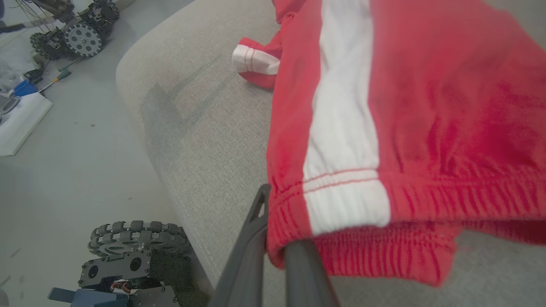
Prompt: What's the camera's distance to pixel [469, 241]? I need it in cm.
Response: 11.9

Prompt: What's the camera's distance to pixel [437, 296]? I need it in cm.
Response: 11.3

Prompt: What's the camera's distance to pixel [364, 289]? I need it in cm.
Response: 12.8

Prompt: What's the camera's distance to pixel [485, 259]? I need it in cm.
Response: 11.3

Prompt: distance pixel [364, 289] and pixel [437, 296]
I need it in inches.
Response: 1.5

